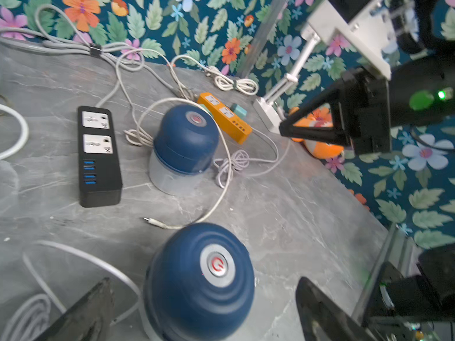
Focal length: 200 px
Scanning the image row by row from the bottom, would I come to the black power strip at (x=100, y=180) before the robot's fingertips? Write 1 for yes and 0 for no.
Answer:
0
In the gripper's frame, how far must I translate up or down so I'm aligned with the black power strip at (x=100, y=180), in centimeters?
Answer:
down by 2.7
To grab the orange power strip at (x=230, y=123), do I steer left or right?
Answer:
right
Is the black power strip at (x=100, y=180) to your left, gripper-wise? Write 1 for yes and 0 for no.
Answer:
1
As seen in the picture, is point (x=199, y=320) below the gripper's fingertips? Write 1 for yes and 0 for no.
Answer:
1
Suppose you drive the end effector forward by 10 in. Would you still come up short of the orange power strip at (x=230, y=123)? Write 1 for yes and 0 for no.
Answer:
1
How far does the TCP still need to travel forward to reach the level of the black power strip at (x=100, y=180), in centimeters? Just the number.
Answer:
15.4
